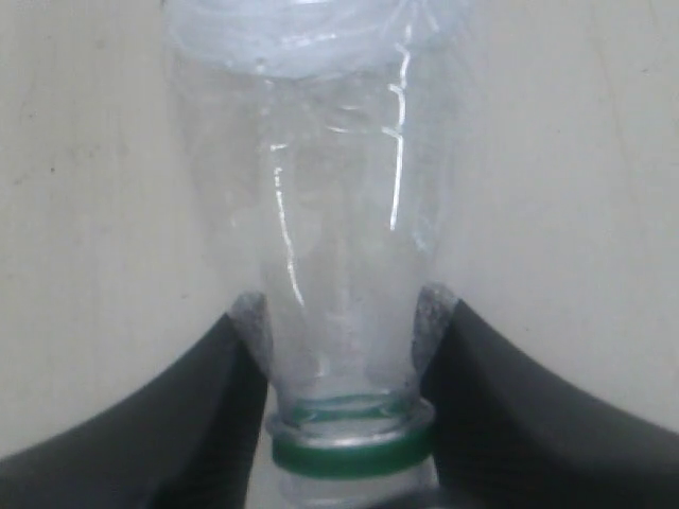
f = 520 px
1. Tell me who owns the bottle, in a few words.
Can't tell from the photo.
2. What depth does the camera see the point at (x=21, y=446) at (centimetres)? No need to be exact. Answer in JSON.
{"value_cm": 15}
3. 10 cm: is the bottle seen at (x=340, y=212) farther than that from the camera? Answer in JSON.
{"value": true}
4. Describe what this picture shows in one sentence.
A blurry close-up shows a clear plastic bottle with a green ring at its neck between two dark gripper fingers, against a pale, speckled surface.
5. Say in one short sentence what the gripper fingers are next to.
The gripper fingers are on either side of the clear bottle, near its neck.
